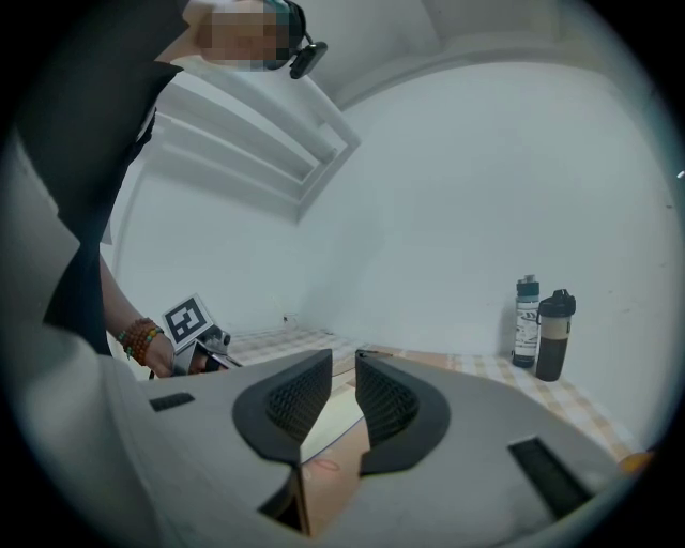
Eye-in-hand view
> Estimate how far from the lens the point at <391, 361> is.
~0.090 m
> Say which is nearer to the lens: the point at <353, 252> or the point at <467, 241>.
the point at <467, 241>
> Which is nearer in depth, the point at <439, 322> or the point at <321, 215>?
the point at <439, 322>
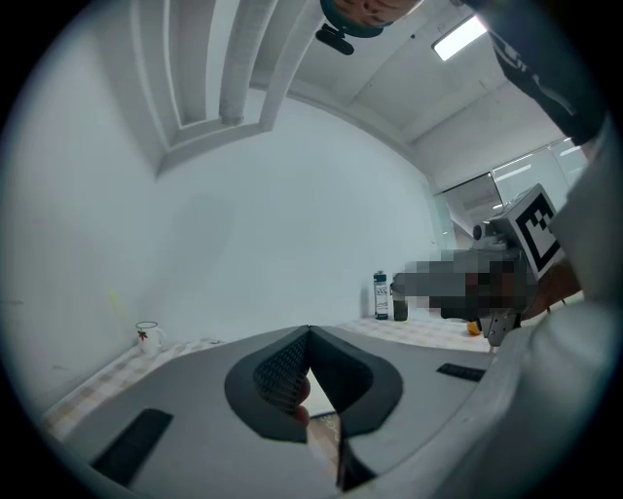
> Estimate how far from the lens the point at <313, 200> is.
~0.779 m
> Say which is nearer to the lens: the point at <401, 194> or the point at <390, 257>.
the point at <390, 257>
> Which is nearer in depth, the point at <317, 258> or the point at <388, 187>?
the point at <317, 258>
